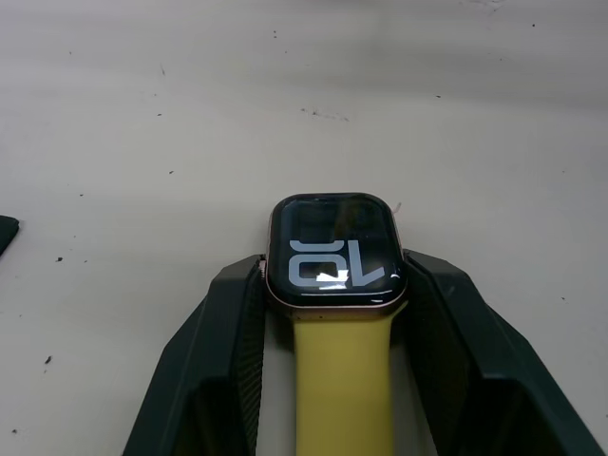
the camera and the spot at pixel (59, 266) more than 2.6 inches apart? yep
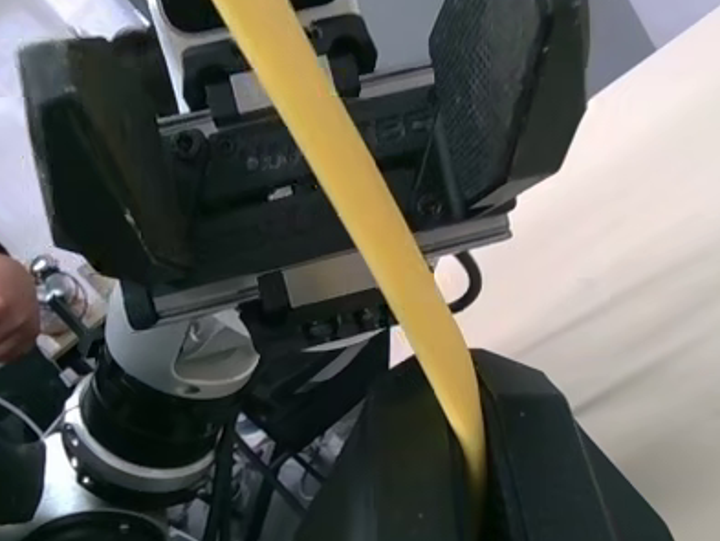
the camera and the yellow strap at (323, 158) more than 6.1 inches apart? nope
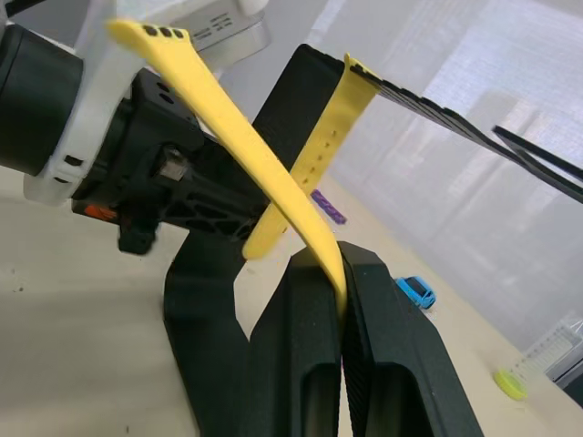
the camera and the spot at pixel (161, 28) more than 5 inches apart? nope
